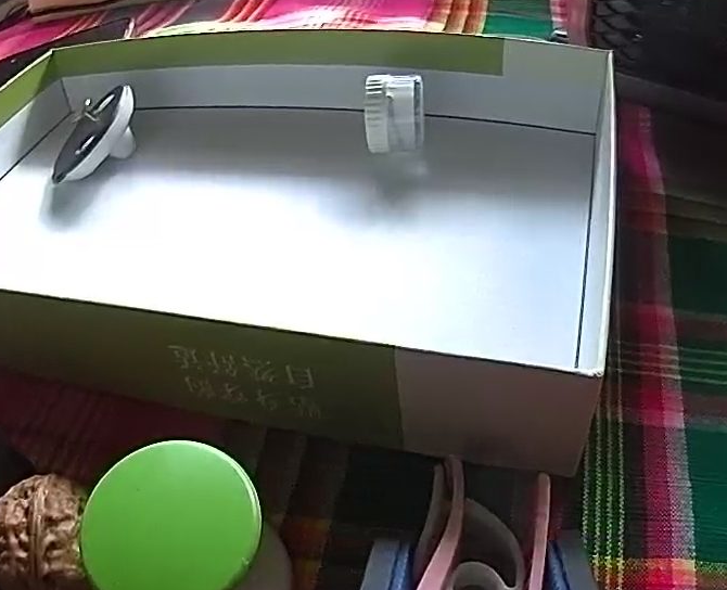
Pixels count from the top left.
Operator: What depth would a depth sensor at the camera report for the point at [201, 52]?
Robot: about 25.3 cm
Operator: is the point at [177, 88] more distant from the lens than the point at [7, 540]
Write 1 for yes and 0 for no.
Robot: 1
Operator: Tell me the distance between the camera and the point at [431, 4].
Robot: about 35.8 cm
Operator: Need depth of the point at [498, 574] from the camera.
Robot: about 11.3 cm
